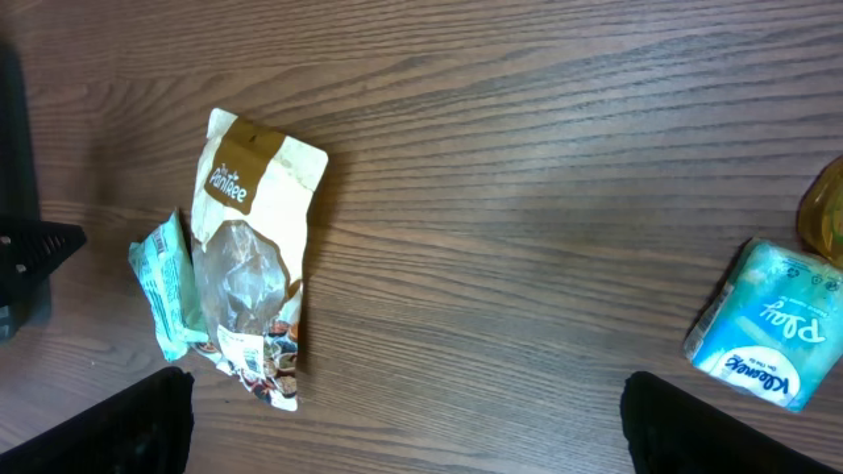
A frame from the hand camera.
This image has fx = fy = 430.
**Question:** How far does the bottle lie from the point of view of this shot?
**Answer:** 21.2 centimeters.

**Question:** Relative to the hand, does the bottle fall on the left or right?
**Answer:** Right.

**Question:** fingertips to the teal packet at <160, 261> under 20 centimeters? Answer yes or no.
**Answer:** No.

